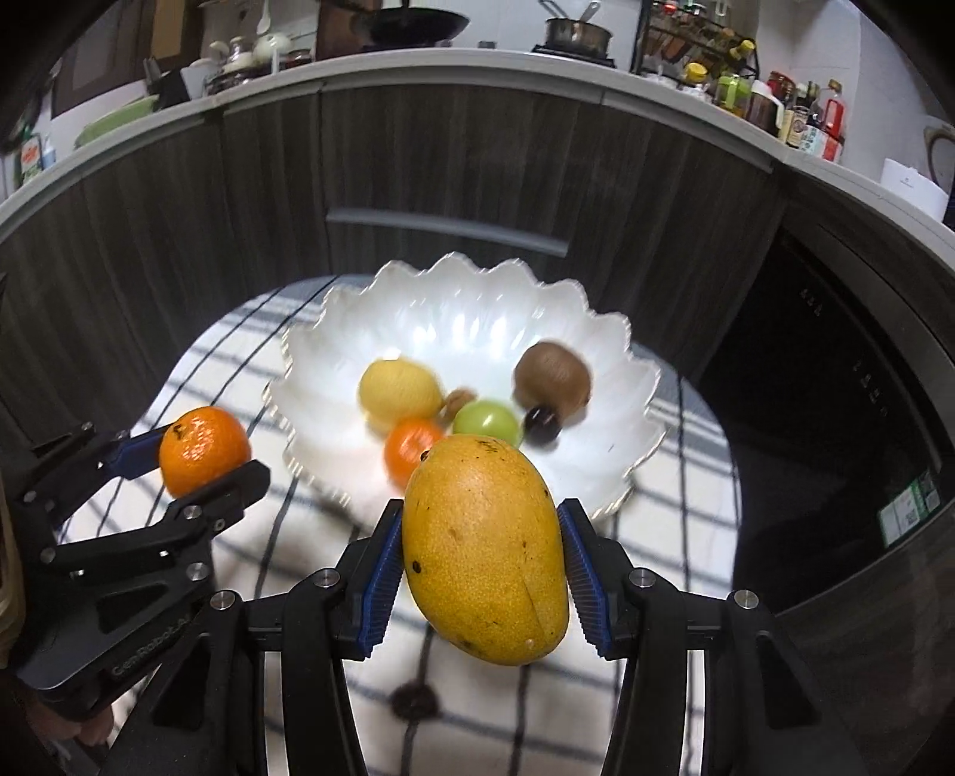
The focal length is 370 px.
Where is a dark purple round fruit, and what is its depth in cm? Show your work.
Pixel: (542, 424)
Endpoints: (542, 405), (542, 445)
Apparent span = 445 − 405 = 40 px
Physical span ≈ 2.9 cm
Distance = focal length × physical span ÷ apparent span = 370 × 2.9 ÷ 40 = 26.8 cm
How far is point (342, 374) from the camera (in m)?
0.287
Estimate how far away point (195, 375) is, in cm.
29.4
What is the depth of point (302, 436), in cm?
21.5
